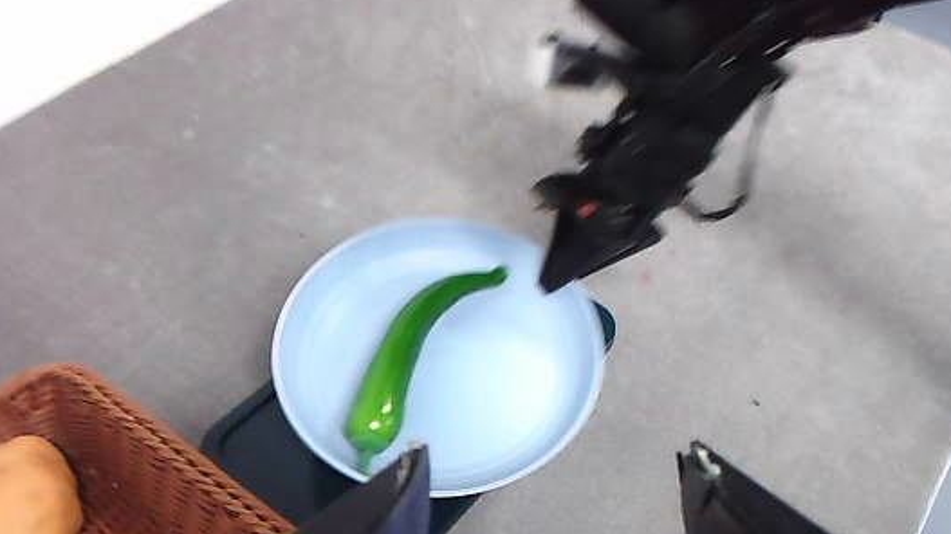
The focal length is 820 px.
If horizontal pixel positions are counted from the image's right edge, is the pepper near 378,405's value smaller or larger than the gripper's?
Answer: Larger
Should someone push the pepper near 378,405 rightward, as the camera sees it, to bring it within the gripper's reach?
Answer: Yes
